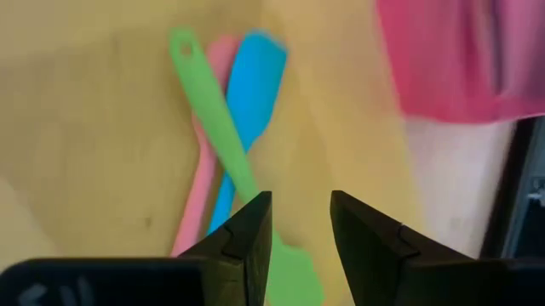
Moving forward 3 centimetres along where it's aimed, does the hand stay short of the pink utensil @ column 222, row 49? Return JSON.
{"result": true}
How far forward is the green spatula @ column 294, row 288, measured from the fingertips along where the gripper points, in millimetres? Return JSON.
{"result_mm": 54}
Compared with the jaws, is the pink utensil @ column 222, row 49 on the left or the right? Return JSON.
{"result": "left"}
